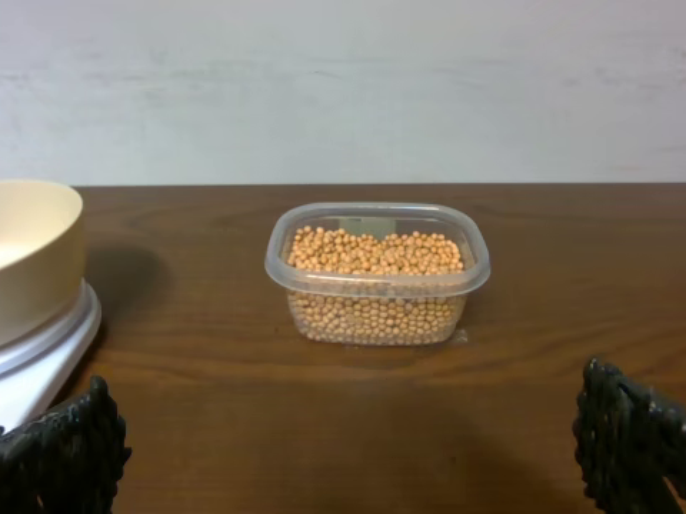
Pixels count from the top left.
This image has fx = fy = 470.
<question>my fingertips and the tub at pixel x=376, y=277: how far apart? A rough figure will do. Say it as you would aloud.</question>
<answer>Two hundred ten millimetres</answer>
